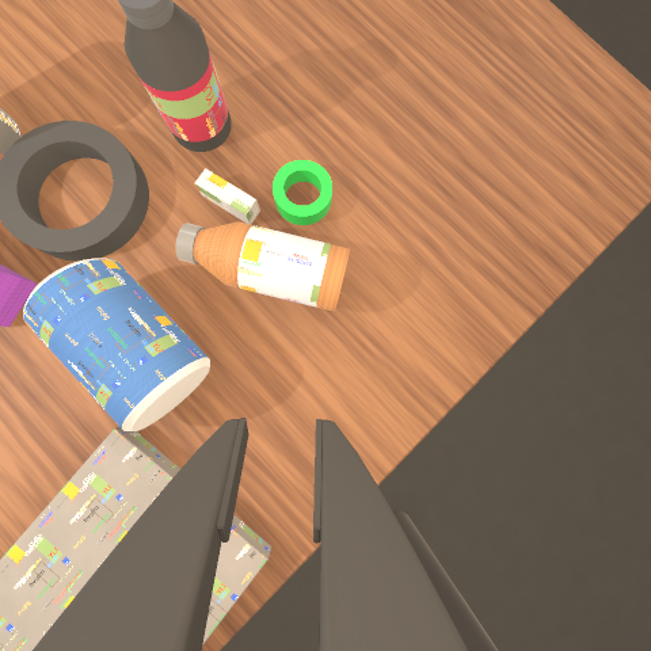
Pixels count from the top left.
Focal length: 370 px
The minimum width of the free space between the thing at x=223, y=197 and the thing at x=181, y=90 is 0.030 m.
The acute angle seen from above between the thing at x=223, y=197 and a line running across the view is 32 degrees.
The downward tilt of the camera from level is 82 degrees.
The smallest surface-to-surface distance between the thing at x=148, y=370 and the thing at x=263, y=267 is 0.035 m.
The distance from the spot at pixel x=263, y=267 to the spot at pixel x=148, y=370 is 0.104 m.
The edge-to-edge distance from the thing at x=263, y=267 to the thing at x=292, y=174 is 0.021 m.
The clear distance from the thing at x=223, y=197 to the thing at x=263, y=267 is 0.010 m.
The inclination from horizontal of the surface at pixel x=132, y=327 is 34 degrees.
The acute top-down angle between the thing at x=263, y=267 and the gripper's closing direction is 13 degrees.
